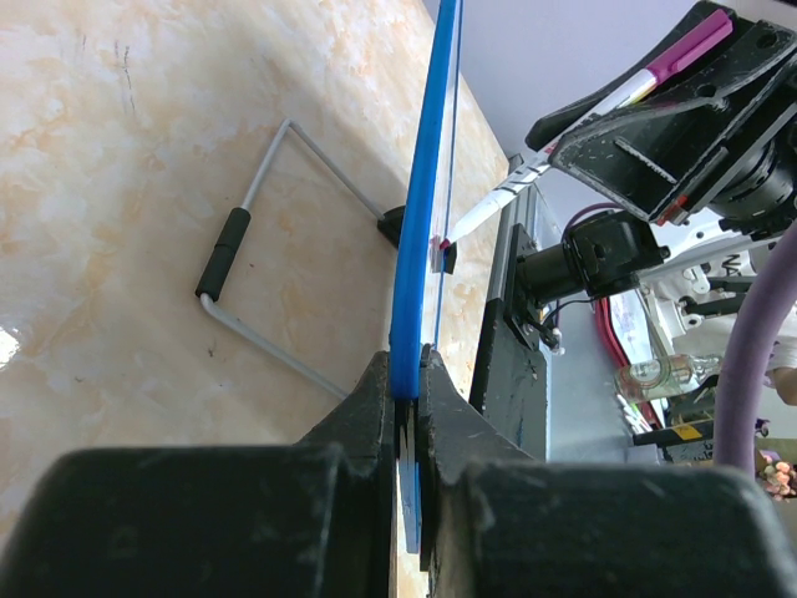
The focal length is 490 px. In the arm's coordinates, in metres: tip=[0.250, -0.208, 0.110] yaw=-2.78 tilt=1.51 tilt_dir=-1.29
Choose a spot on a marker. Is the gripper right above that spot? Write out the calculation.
Marker: at (676, 59)
Spot straight below the gripper: (216, 431)
Offset right in the picture: about 0.068 m
Offset up in the picture: about 0.152 m
Picture right, in the arm's axes = (cos(yaw), sin(yaw)) = (cos(-2.78), sin(-2.78)) = (-0.935, -0.354)
Picture up, in the arm's axes = (-sin(yaw), cos(yaw)) = (0.354, -0.935)
Move = offset right * picture right + offset up * picture up = 0.068 * (-0.935, -0.354) + 0.152 * (0.354, -0.935) = (-0.010, -0.166) m
New position = tip + move = (0.250, -0.208) + (-0.010, -0.166) = (0.240, -0.374) m
Length of the move = sqrt((-0.010)^2 + (-0.166)^2) = 0.166 m
Lined up (within 0.02 m)? 0.166 >= 0.02, so no
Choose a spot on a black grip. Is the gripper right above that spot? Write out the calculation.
Black grip: at (233, 231)
Spot straight below the gripper: (216, 431)
Offset right in the picture: about -0.019 m (as if seen from straight overhead; perspective puts the point's pixel right of the landing spot)
Offset up in the picture: about 0.095 m
Picture right, in the arm's axes = (cos(yaw), sin(yaw)) = (cos(-2.78), sin(-2.78)) = (-0.935, -0.354)
Picture up, in the arm's axes = (-sin(yaw), cos(yaw)) = (0.354, -0.935)
Move = offset right * picture right + offset up * picture up = -0.019 * (-0.935, -0.354) + 0.095 * (0.354, -0.935) = (0.051, -0.082) m
New position = tip + move = (0.250, -0.208) + (0.051, -0.082) = (0.301, -0.290) m
Length of the move = sqrt(0.051^2 + (-0.082)^2) = 0.097 m
Lined up (within 0.02 m)? 0.097 >= 0.02, so no
